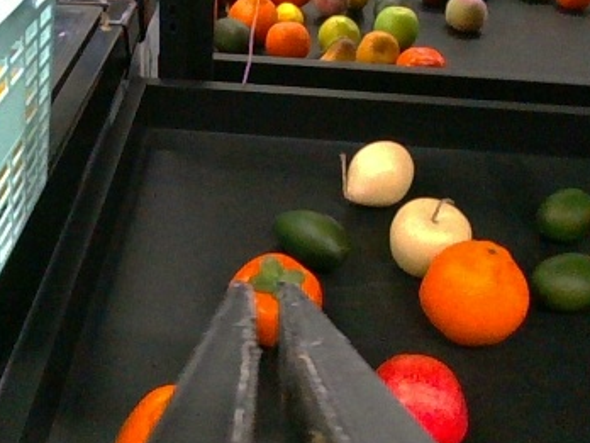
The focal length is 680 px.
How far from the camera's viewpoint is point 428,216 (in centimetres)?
74.0

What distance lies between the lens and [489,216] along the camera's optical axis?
0.864 metres

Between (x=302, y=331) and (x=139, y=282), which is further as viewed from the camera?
(x=139, y=282)

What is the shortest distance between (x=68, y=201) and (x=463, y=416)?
0.394m

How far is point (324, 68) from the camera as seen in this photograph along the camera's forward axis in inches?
40.22

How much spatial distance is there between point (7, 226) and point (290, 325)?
0.394 metres

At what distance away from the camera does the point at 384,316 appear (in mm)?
697

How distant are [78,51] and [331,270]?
0.395m

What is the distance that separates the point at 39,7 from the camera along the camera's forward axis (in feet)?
1.267

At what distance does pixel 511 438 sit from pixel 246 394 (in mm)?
577

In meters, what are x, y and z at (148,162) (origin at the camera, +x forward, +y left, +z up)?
(0.878, 0.194, 0.078)

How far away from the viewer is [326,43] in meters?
1.187

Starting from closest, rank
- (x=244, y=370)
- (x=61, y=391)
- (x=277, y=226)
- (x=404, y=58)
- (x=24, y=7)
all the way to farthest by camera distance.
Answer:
(x=244, y=370) → (x=24, y=7) → (x=61, y=391) → (x=277, y=226) → (x=404, y=58)

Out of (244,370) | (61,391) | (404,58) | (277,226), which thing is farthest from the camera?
(404,58)

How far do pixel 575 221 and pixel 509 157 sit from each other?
0.191 meters

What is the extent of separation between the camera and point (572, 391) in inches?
25.60

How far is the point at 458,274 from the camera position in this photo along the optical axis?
0.653 metres

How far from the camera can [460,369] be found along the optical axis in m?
0.654

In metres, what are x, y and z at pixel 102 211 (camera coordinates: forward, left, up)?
(0.671, 0.195, 0.010)

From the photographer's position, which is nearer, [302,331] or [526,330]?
[302,331]

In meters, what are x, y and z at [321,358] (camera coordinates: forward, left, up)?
(0.083, -0.003, -0.016)

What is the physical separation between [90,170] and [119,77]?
0.181 metres

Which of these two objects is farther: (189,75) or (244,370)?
(189,75)
